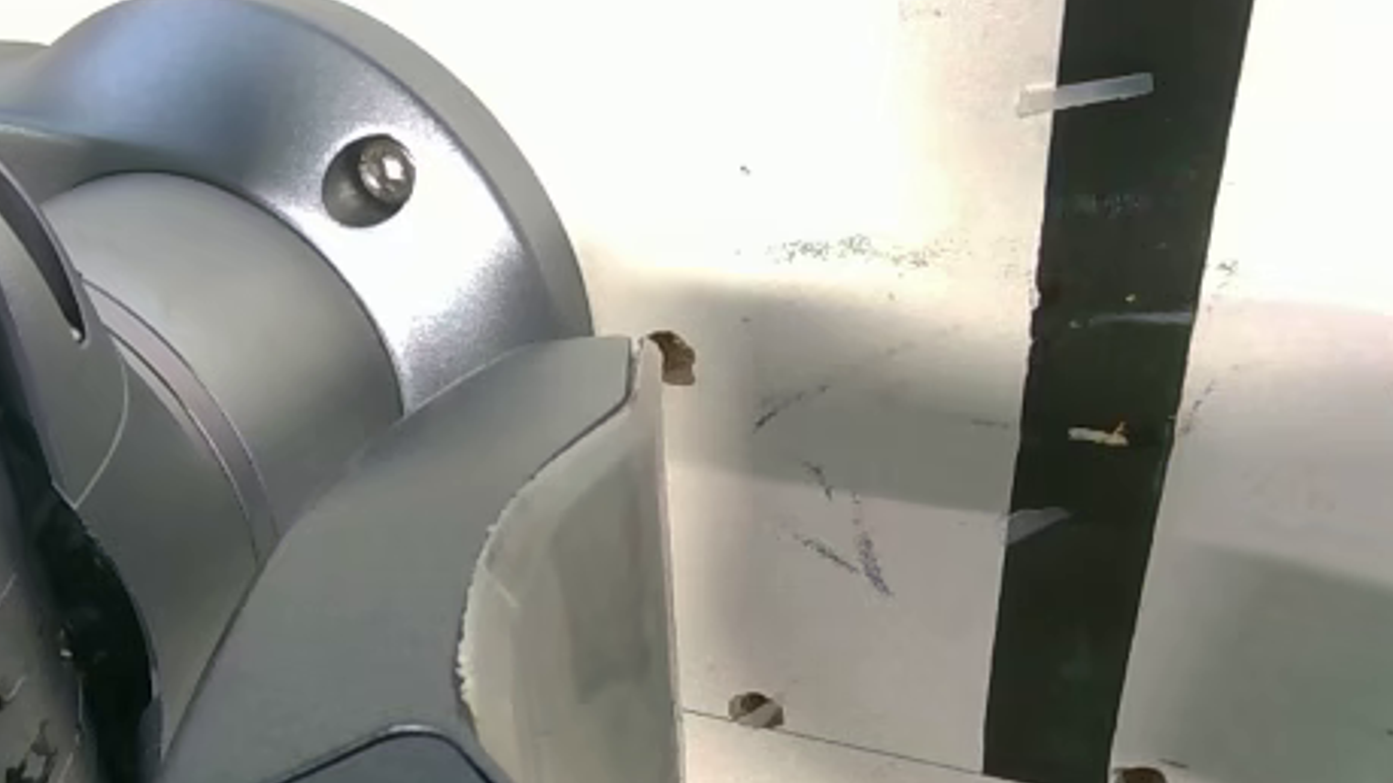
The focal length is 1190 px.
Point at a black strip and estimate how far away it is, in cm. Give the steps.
Pixel: (1142, 280)
Edges: (1039, 247), (1203, 277)
Size in the image = sqrt((1203 - 1039)**2 + (277 - 247)**2) = 167 px
Physical size ~ 2.1 cm
Distance from the camera = focal length * physical size / size in the image = 1190 * 2.1 / 167 = 15.0 cm
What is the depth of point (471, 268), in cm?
17.2
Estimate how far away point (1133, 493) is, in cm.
16.8
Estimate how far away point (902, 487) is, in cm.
18.1
